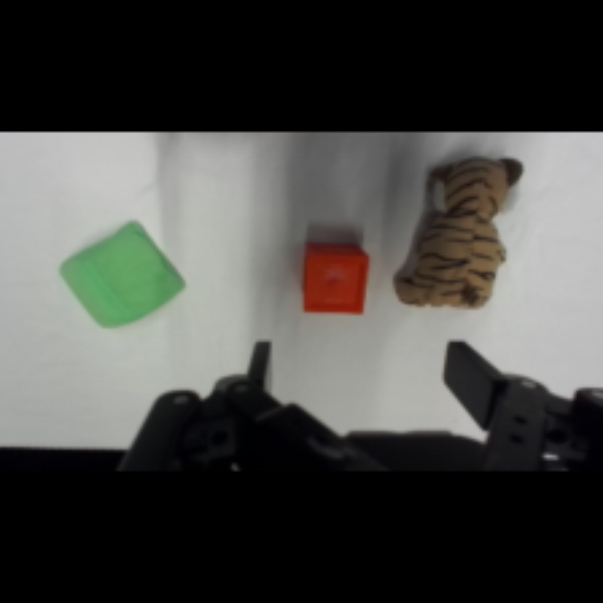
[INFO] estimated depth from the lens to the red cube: 11.5 inches
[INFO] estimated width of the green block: 3.7 inches
